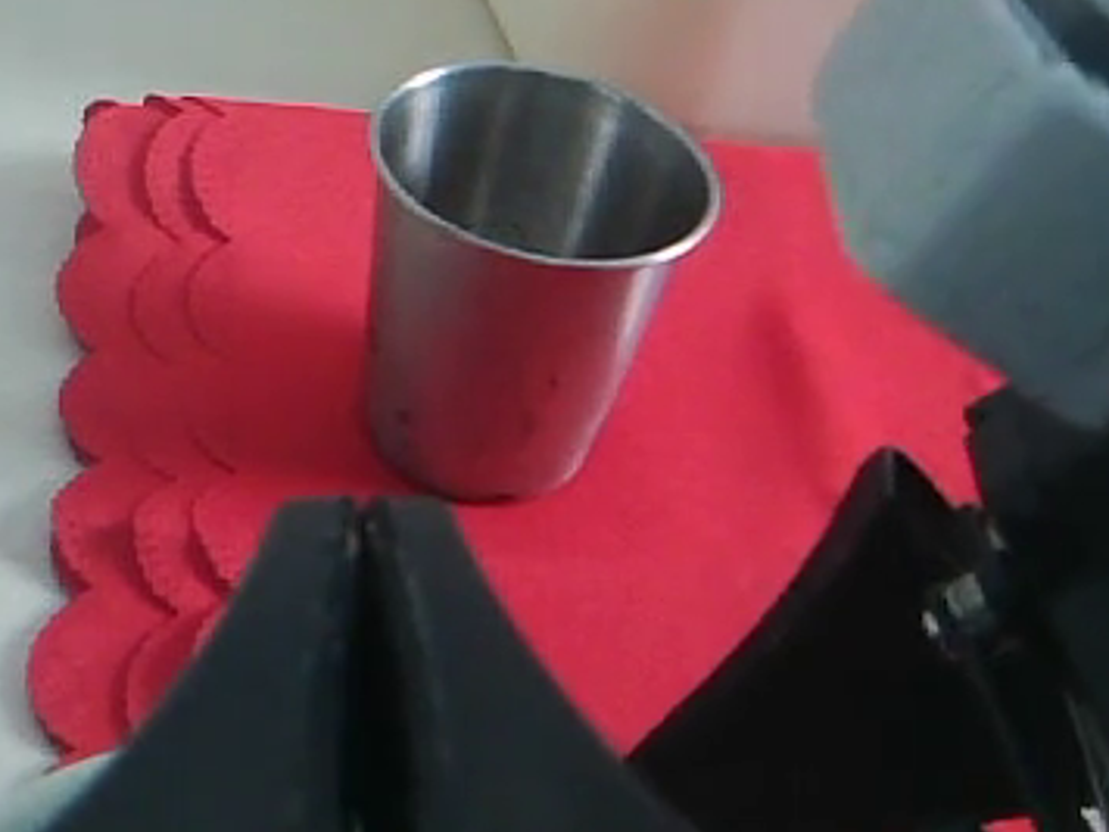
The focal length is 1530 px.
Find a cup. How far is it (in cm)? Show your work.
Position in the image: (540, 200)
Edge pixels: (539, 489), (548, 71)
Span in the image = √((548 - 539)² + (489 - 71)²) = 418 px
Physical span ≈ 9.6 cm
Depth = focal length × physical span / span in the image = 1530 × 9.6 / 418 = 35.1 cm
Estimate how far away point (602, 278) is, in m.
0.30
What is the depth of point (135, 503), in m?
0.34
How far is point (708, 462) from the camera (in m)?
0.38
